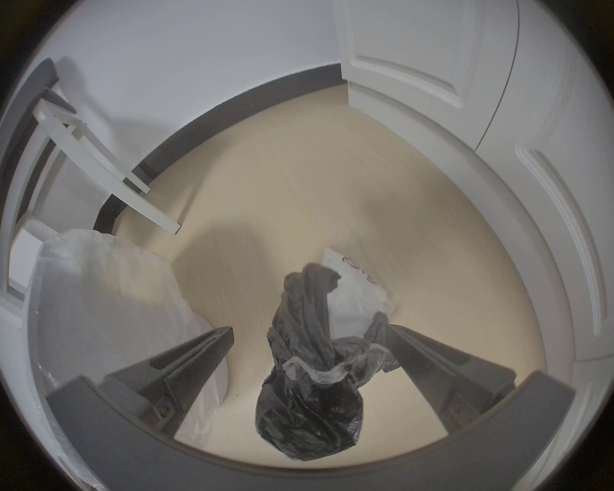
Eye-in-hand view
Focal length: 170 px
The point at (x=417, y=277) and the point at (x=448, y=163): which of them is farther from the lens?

The point at (x=448, y=163)

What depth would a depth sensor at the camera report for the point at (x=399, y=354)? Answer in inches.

About 2.9 inches

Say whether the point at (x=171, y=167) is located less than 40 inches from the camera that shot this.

Yes

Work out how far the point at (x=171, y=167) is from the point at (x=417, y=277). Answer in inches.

About 31.4 inches

